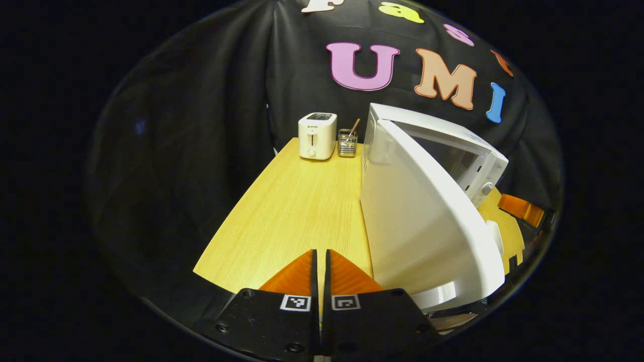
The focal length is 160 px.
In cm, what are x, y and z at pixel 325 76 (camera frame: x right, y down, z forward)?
(1.6, -56.8, 58.5)

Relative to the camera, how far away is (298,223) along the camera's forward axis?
0.358 metres

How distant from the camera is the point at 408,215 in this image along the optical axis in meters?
0.162

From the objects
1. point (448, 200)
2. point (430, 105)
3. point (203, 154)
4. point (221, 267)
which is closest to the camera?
point (448, 200)

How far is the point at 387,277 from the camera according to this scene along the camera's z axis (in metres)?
0.184

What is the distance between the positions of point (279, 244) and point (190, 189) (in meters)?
0.373

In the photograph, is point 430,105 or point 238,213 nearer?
point 238,213

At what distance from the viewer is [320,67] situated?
55.6cm

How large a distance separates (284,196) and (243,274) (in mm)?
255

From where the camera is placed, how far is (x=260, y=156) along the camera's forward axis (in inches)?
30.73

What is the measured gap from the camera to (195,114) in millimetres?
340

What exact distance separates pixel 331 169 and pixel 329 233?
11.02 inches

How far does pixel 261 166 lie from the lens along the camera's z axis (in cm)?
81.3

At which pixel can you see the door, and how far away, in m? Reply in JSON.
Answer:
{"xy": [427, 221], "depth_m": 0.122}

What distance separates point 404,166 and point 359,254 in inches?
8.81

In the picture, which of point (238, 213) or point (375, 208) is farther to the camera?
point (238, 213)

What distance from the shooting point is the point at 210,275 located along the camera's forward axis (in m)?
0.216

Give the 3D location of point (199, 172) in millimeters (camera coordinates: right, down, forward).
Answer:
(-408, -45, 422)
